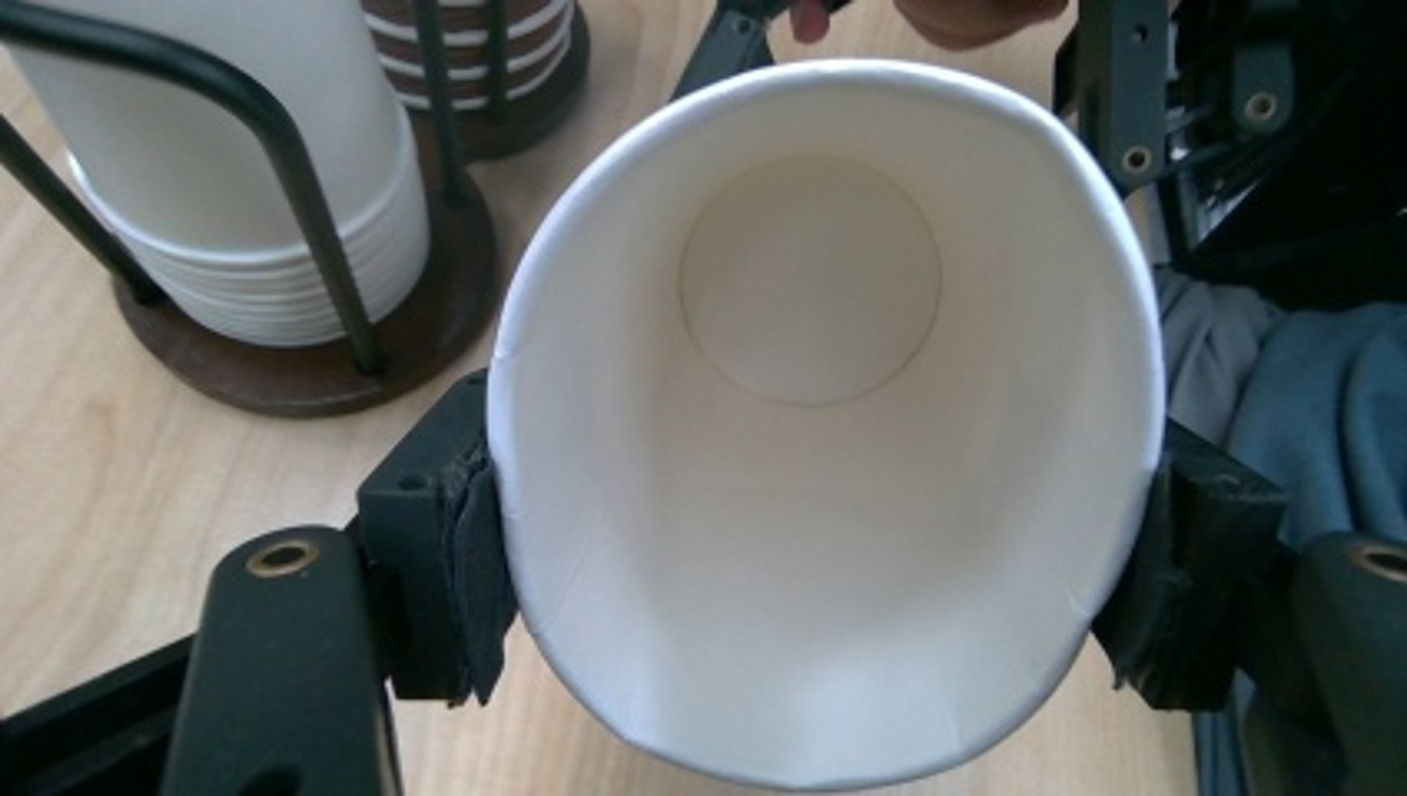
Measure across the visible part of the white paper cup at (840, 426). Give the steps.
Actual span: about 6.8 cm
Endpoints: (489, 426), (1159, 426)
Apparent span = 1159 - 489 = 670 px
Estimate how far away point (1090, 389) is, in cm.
7.8
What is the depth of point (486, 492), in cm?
7.7
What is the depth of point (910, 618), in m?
0.091
